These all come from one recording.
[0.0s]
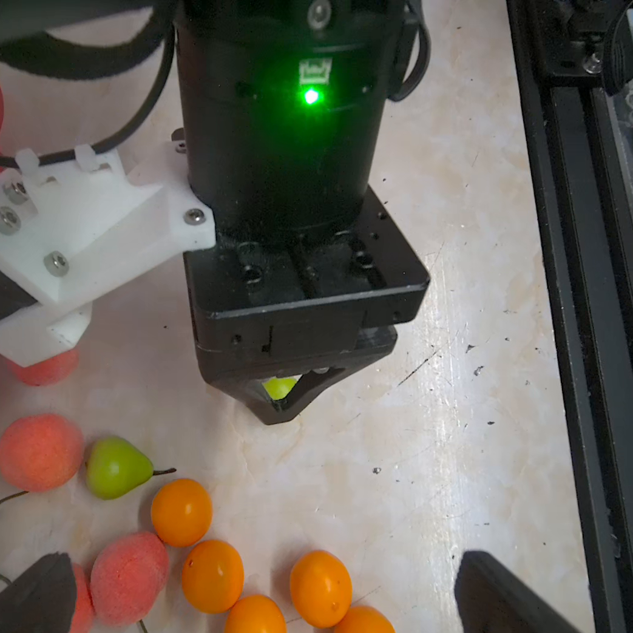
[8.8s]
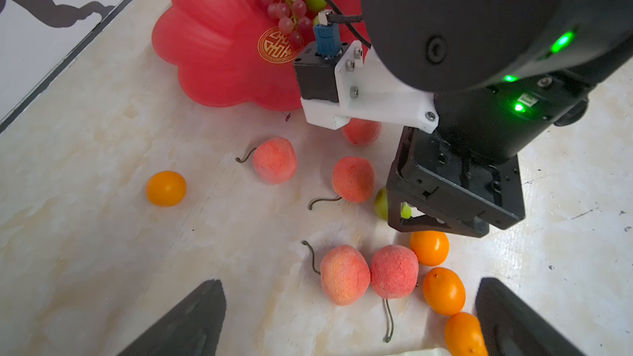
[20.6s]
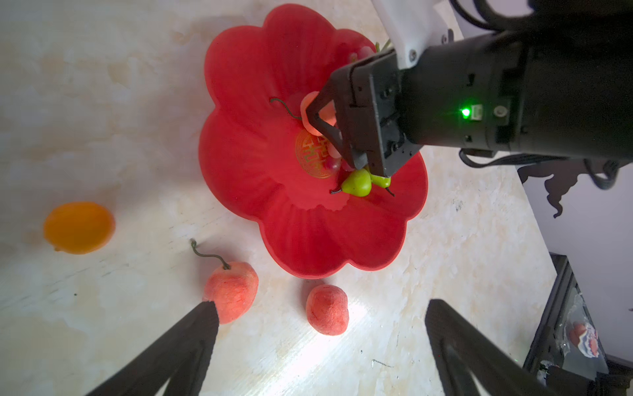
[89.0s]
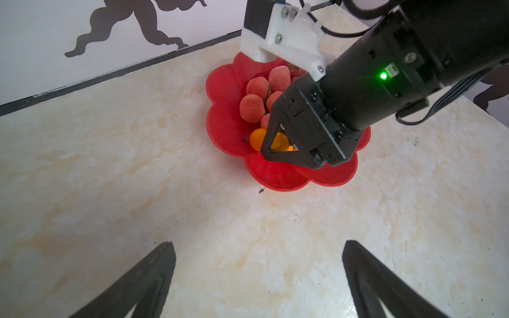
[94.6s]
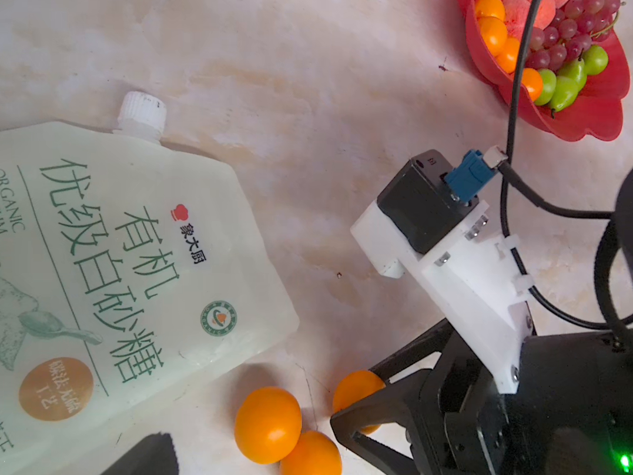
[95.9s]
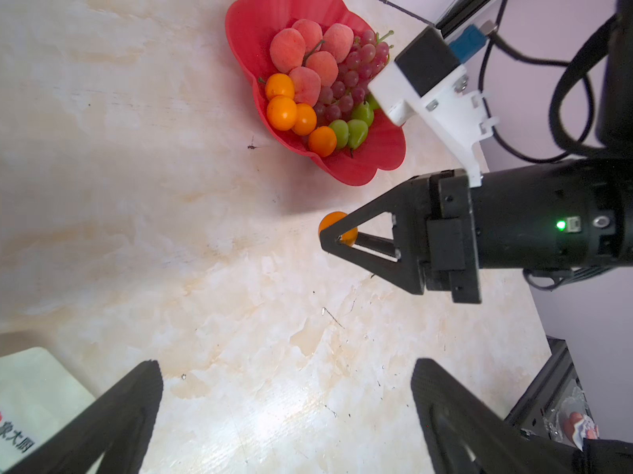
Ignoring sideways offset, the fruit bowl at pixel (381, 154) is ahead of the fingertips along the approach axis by 0.271 meters.
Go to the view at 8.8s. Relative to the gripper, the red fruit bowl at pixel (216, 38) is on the left.
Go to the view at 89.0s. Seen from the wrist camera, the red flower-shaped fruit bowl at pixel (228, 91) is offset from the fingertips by 0.043 meters left.
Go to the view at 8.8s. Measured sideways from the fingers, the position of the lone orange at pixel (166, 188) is 0.166 meters left.
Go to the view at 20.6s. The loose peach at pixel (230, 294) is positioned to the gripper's left.
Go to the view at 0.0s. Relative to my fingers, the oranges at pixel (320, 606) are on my right.
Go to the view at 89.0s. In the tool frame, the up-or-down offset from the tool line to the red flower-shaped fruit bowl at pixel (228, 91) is 0.040 meters up.
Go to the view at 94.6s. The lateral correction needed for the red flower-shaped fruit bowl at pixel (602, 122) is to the right.
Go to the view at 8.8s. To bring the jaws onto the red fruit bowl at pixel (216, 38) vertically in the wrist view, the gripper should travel 0.044 meters up.
